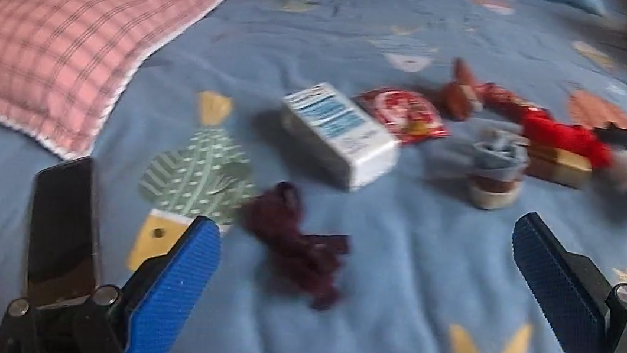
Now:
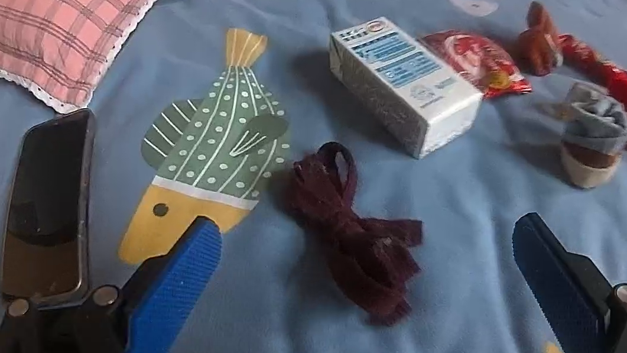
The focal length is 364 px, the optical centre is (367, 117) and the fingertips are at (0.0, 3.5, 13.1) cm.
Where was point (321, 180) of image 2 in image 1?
[277, 209]
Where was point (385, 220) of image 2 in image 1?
[323, 236]
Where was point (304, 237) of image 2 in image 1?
[265, 249]
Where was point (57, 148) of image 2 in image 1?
[69, 189]
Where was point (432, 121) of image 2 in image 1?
[357, 164]
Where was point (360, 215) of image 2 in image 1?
[305, 232]
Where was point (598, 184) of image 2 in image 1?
[501, 206]
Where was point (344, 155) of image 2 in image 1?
[293, 191]
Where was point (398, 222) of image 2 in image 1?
[333, 236]
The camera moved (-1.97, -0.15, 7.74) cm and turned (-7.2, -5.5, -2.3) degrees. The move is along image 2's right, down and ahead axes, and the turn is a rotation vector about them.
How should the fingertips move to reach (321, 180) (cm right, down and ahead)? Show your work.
In image 1: (277, 209)
Lens distortion: too large to triangulate
Depth by eye ≈ 19.4 cm
Right of the camera = (x - centre x) · depth / focal length = (321 - 367) · 19.4 / 364 = -2.5 cm
Down from the camera = (y - centre y) · depth / focal length = (180 - 117) · 19.4 / 364 = 3.4 cm
From the fingertips = (right, down, depth) - fingertips = (-2.5, 3.4, 19.4) - (0.0, 3.5, 13.1) = (-2.5, -0.1, 6.3) cm
Would closing now pinch that exact spot? no
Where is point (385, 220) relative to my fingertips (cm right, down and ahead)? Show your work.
In image 1: (323, 236)
Lens distortion: too large to triangulate
Depth by eye ≈ 18.7 cm
Right of the camera ≈ 0.9 cm
Down from the camera ≈ 5.5 cm
From the fingertips = (right, down, depth) - fingertips = (0.9, 5.5, 18.7) - (0.0, 3.5, 13.1) = (0.9, 2.0, 5.6) cm
Would closing now pinch that exact spot? no
